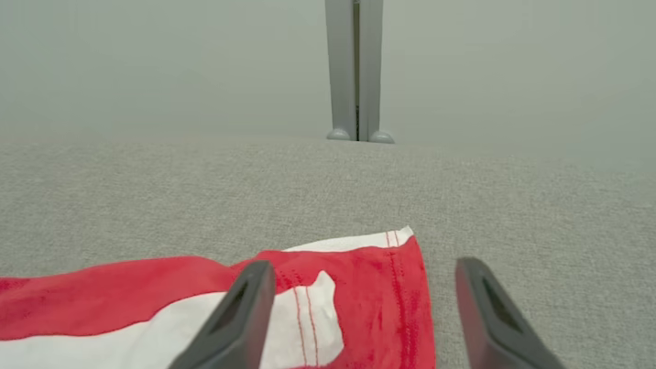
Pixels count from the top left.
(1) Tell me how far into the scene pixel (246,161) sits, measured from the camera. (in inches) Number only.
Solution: 15.2
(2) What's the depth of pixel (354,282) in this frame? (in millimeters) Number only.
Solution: 240
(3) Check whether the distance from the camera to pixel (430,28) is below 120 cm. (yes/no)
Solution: yes
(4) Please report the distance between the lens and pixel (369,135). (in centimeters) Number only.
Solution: 73.0
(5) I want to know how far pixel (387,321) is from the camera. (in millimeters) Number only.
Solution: 218
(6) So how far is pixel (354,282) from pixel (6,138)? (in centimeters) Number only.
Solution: 40.4
